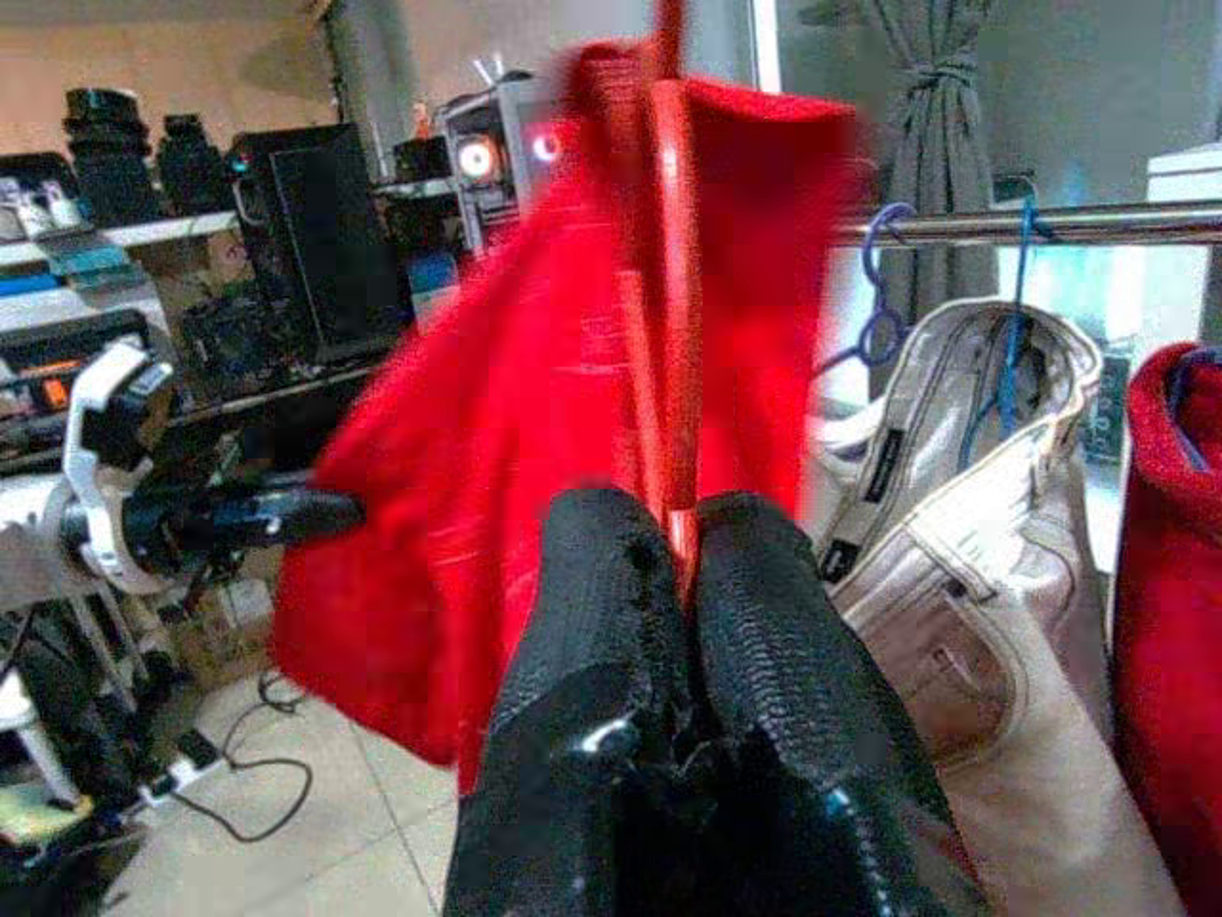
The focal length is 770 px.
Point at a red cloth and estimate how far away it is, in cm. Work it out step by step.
Position in the image: (1169, 600)
Opposite edges: (1168, 348), (1168, 866)
Apparent size = 866 - 348 = 518 px
True size ≈ 29.2 cm
Depth = focal length · true size / apparent size = 770 · 29.2 / 518 = 43.4 cm
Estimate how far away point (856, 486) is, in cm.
56.3
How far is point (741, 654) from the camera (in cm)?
6.4
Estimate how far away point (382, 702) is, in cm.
42.1
